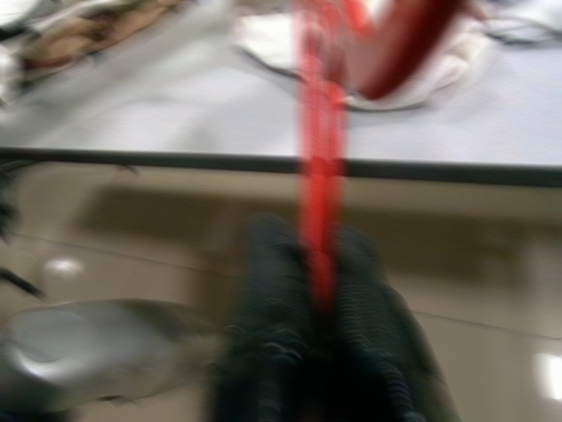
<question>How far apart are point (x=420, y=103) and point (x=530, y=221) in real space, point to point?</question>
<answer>877 mm</answer>
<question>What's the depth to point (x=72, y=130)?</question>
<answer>333 mm</answer>
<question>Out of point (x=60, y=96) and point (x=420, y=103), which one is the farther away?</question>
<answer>point (x=60, y=96)</answer>
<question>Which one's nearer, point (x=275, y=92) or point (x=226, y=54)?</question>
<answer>point (x=275, y=92)</answer>
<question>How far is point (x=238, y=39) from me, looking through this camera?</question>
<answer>316 mm</answer>
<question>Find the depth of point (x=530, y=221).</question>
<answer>907 mm</answer>
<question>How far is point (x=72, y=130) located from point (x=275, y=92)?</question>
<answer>199 mm</answer>
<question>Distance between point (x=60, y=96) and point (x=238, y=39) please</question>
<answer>231 mm</answer>
